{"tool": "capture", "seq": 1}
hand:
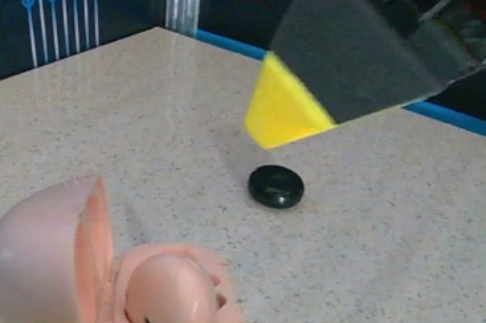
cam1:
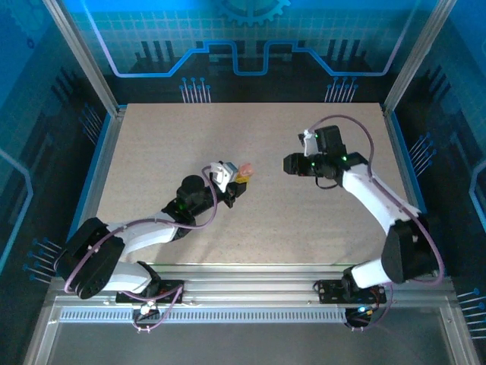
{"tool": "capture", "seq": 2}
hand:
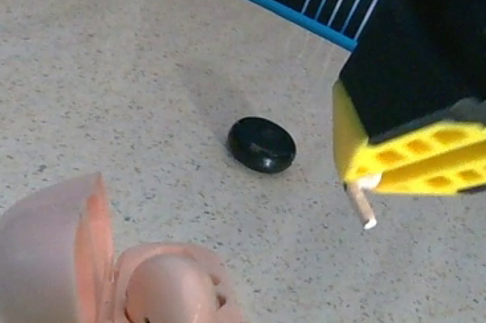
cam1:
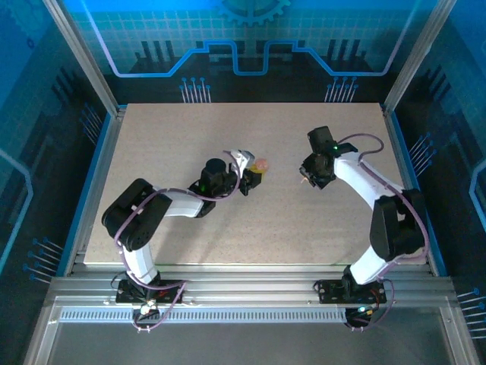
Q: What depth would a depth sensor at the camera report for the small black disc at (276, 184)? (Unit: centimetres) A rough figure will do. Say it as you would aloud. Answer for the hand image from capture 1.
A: Forty-four centimetres
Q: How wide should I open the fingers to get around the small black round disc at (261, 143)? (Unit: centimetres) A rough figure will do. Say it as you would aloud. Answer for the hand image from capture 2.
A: Five centimetres
